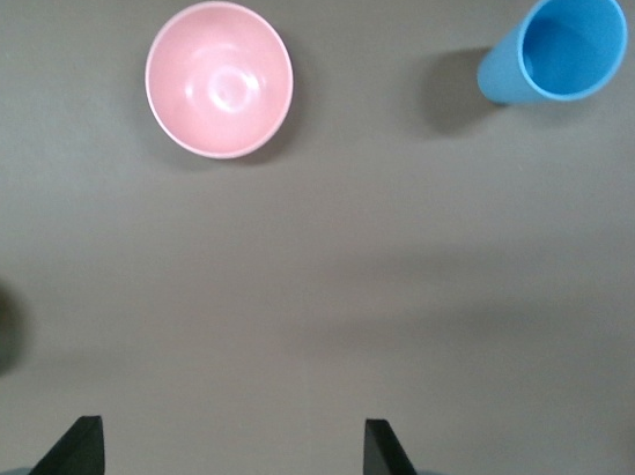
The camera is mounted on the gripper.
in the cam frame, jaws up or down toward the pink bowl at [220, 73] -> up
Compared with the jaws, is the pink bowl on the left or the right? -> left
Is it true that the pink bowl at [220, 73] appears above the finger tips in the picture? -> yes
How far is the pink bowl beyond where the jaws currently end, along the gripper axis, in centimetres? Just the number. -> 31.8
